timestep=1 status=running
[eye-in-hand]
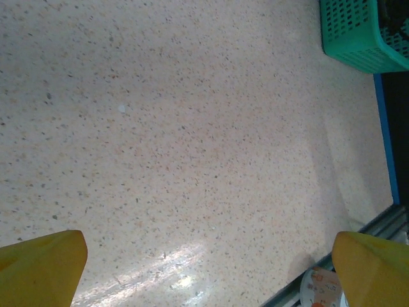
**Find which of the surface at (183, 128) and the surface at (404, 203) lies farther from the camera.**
My answer is the surface at (404, 203).

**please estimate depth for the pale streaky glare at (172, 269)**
Approximately 26.9 centimeters.

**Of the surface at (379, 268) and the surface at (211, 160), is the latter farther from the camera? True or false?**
true

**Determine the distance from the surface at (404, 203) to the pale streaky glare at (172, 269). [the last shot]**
That's roughly 70.0 centimeters.

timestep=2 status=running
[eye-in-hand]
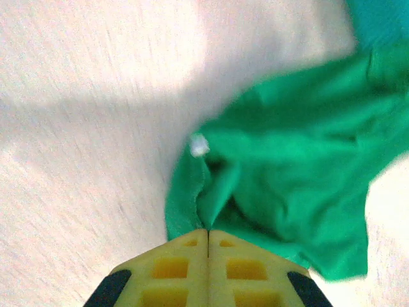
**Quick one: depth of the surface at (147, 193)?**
32.0 centimeters, roughly.

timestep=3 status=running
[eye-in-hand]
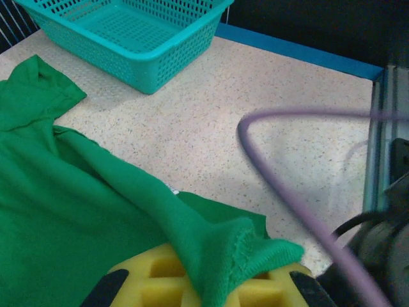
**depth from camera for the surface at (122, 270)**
The camera is 6.4 centimeters from the surface at (122, 270).

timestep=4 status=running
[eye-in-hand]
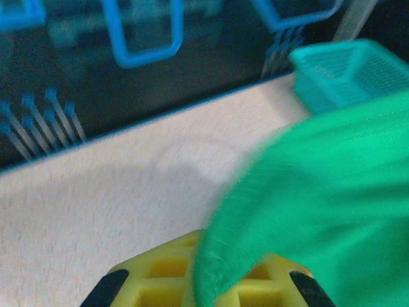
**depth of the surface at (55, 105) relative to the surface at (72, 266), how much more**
Looks like 7.1 centimeters.

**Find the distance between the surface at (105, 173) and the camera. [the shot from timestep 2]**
Around 31.4 centimeters.

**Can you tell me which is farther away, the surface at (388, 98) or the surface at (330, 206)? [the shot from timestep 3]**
That would be the surface at (388, 98).

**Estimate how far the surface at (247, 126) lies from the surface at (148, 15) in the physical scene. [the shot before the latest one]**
My estimate is 38.4 centimeters.

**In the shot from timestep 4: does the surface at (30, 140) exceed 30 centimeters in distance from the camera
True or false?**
true

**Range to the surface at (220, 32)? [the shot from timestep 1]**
The surface at (220, 32) sits about 33.6 centimeters away.

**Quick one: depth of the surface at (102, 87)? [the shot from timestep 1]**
24.1 centimeters or so.

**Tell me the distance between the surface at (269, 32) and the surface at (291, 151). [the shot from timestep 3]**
~33.6 centimeters

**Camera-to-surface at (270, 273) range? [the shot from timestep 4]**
The depth is 6.3 centimeters.

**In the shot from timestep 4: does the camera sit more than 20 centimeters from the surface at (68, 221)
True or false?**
true

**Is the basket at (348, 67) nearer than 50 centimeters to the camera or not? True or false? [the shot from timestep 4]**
false

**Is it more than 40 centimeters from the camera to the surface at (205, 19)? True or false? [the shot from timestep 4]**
true

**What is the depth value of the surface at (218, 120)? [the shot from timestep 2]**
About 35.4 centimeters.

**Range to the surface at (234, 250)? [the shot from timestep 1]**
31.9 centimeters.

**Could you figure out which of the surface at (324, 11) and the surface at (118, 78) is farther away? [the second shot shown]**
The surface at (324, 11) is further.

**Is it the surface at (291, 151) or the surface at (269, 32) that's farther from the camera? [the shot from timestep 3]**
The surface at (269, 32) is deeper.

